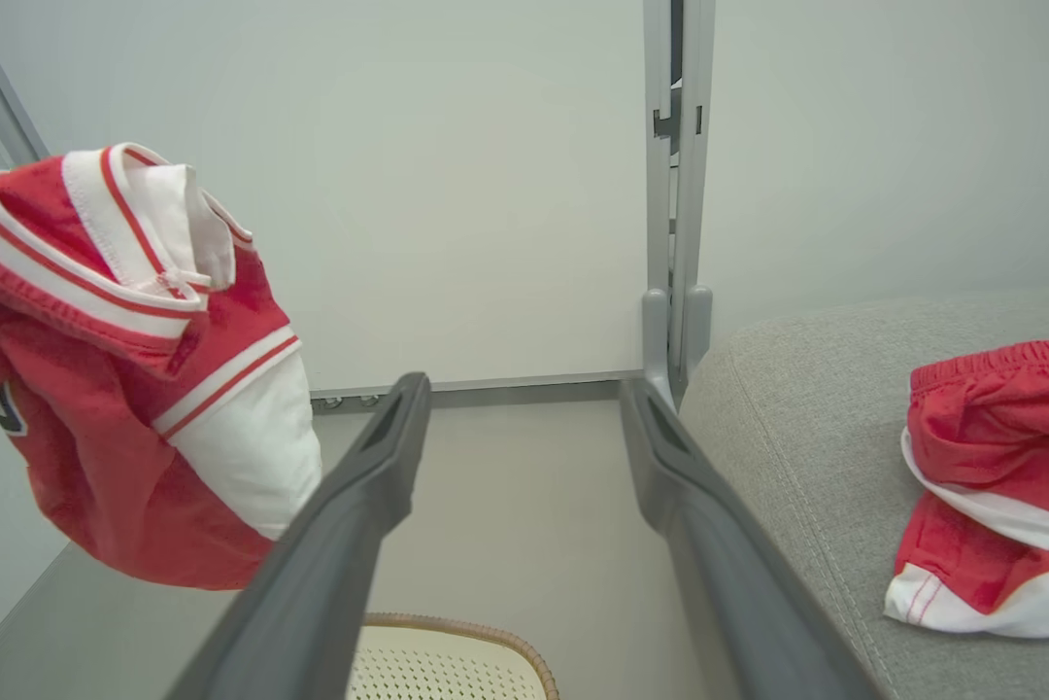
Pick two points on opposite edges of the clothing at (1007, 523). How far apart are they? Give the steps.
Physical size ≈ 13.4 cm
Edges: (1007, 347), (1007, 635)
Size in the image = 635 - 347 = 288 px
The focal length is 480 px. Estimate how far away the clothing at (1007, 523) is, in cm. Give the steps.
Depth = focal length * physical size / size in the image = 480 * 13.4 / 288 = 22.3 cm
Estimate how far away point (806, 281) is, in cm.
73.8
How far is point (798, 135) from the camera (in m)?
0.631
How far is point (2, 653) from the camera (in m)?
0.672
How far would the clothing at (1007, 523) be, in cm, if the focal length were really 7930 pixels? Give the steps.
Depth = focal length * physical size / size in the image = 7930 * 13.4 / 288 = 369.0 cm
